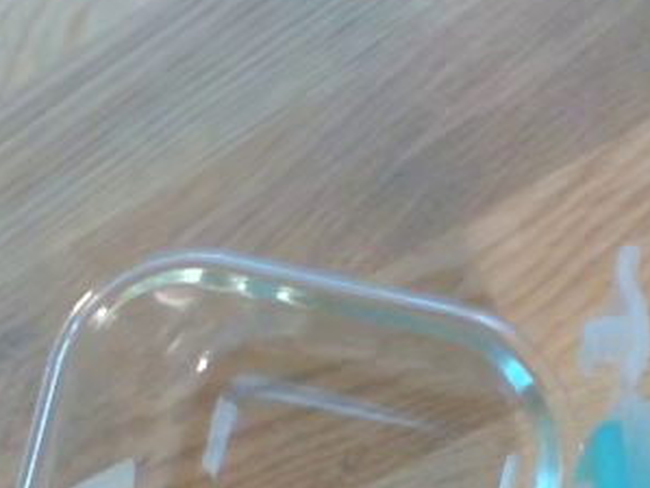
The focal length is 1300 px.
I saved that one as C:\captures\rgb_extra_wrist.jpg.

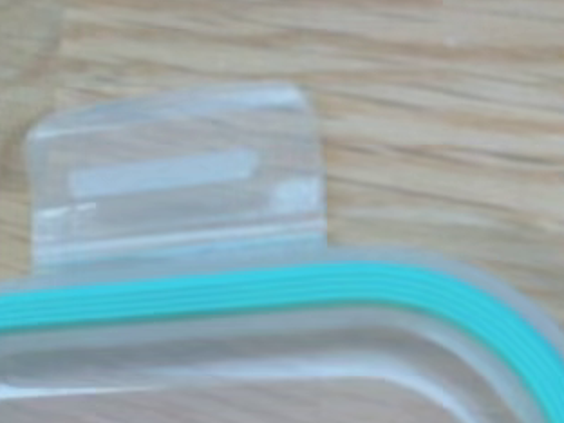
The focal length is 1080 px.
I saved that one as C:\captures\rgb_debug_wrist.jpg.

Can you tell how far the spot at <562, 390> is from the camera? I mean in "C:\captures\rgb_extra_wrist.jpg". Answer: ~33.3 cm
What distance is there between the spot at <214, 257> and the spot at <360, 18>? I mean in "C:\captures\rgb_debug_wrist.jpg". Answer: ~4.4 cm
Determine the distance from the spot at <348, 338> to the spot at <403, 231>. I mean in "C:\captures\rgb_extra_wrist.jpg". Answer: ~3.2 cm
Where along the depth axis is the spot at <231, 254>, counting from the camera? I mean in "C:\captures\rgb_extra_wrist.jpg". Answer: ~36.4 cm
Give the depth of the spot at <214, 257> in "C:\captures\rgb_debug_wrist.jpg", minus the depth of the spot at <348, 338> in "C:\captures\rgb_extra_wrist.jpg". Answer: -17.6 cm
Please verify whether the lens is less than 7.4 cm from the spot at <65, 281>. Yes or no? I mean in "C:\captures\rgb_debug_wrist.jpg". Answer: no
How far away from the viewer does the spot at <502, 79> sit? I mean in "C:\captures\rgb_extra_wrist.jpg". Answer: ~35.1 cm
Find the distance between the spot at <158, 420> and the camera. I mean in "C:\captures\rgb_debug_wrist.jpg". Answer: ~17.3 cm
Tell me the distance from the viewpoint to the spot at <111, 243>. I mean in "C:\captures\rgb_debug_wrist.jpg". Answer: ~17.8 cm
